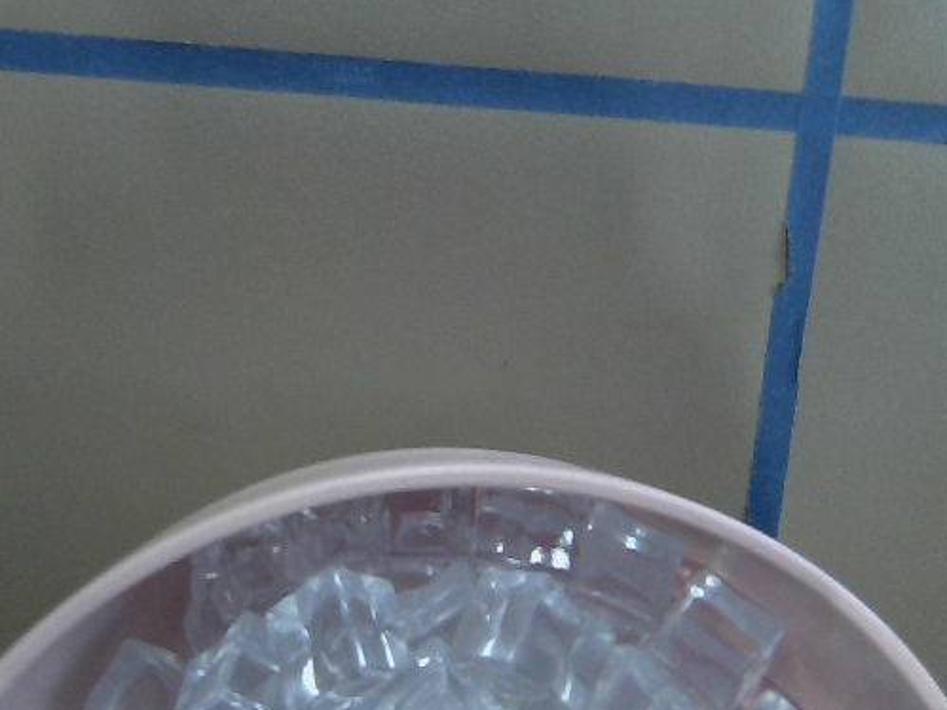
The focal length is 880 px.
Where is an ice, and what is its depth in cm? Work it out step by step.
Position in the image: (718, 640)
Edges: (668, 621), (754, 684)
Size in the image = √((754 - 668)² + (684 - 621)²) = 107 px
Actual size ≈ 2.3 cm
Distance from the camera = focal length · actual size / size in the image = 880 · 2.3 / 107 = 18.9 cm
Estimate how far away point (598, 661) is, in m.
0.182
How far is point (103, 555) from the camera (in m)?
0.235
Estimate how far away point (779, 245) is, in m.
0.232
